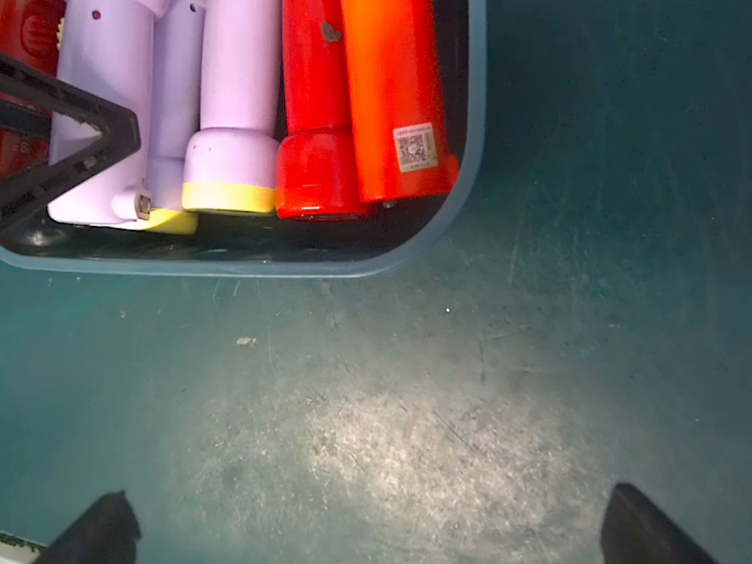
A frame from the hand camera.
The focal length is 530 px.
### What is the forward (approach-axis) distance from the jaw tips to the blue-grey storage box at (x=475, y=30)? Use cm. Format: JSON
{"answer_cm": 12.5}

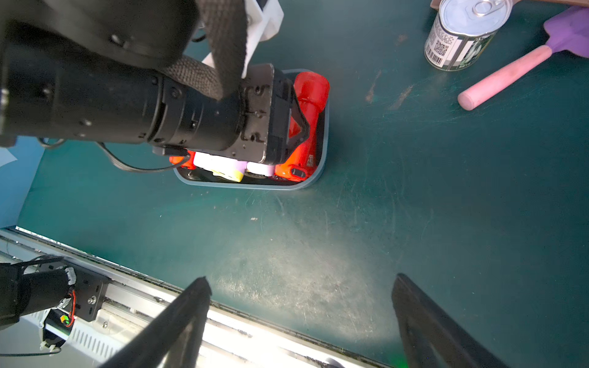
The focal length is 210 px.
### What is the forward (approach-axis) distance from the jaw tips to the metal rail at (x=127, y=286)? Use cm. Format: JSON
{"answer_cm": 18.2}

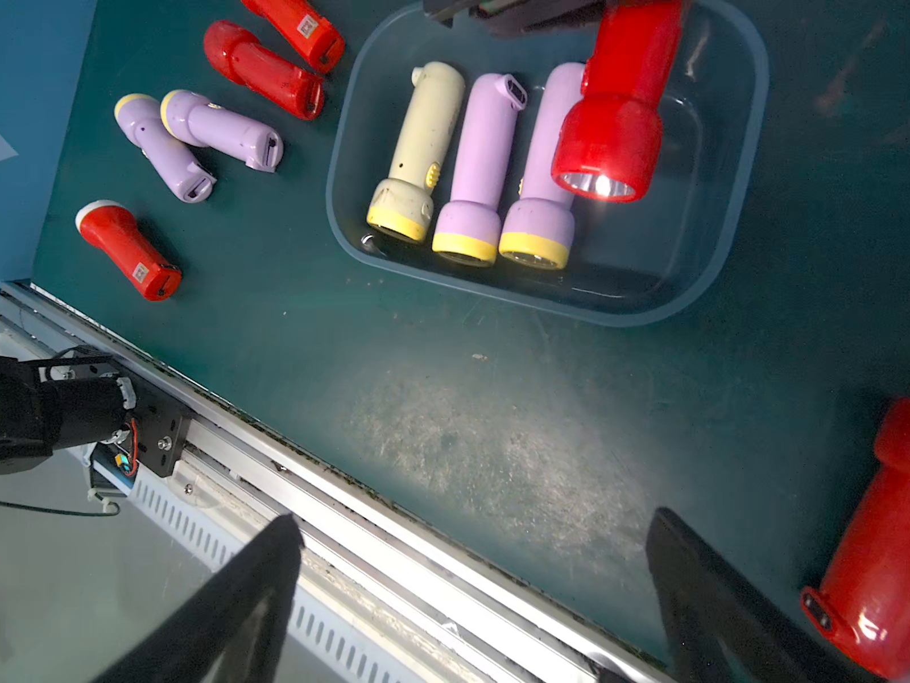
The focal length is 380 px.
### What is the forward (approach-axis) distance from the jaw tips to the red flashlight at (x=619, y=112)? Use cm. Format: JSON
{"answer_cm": 12.9}

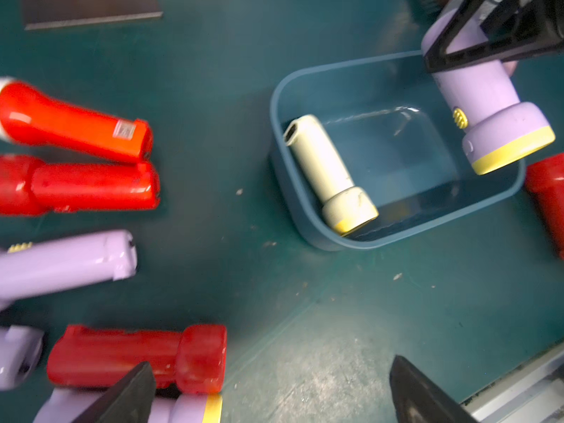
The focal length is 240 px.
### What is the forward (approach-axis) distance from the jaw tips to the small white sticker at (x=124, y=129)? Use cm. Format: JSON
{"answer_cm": 15.9}

